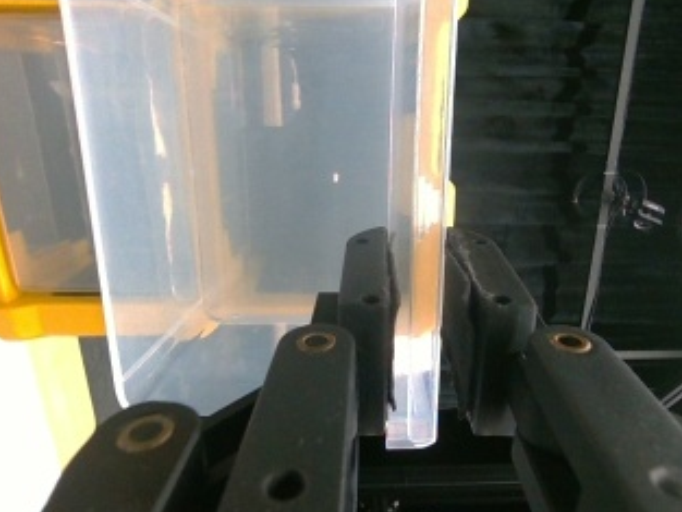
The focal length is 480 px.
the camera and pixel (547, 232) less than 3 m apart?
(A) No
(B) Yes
B
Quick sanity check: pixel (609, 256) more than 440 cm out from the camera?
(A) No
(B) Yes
A
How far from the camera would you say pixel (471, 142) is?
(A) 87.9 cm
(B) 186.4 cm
B
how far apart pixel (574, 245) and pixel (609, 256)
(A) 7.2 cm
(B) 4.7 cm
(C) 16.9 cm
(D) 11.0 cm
C
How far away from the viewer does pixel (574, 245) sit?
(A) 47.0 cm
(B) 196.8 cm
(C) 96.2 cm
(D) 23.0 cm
B
